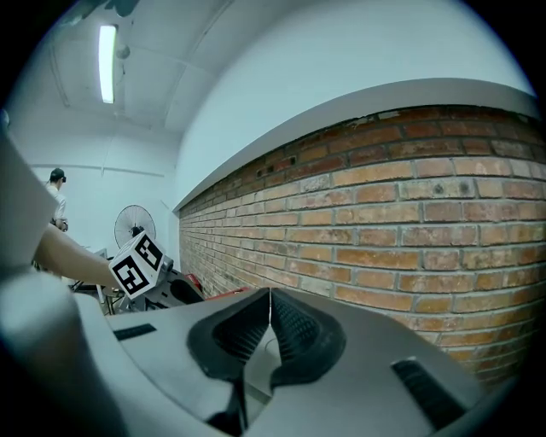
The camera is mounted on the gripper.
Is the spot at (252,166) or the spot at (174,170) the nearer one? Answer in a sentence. The spot at (252,166) sits closer.
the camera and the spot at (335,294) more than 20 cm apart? yes
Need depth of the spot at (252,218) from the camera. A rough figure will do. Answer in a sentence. I'd estimate 62 cm.
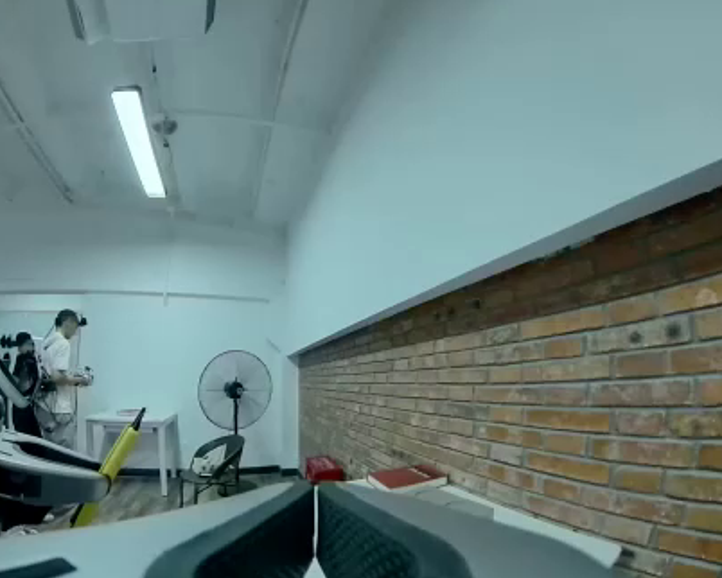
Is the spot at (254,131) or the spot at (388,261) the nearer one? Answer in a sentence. The spot at (388,261) sits closer.
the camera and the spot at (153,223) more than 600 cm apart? no
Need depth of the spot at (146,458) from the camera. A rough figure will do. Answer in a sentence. I'd estimate 188 cm.
